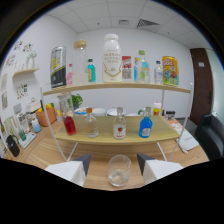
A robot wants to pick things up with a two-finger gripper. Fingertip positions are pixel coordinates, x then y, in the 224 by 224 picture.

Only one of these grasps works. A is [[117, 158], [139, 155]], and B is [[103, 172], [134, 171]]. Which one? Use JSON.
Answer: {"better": "B", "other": "finger_hits_object"}

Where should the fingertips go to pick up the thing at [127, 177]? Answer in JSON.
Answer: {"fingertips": [[105, 168], [133, 168]]}

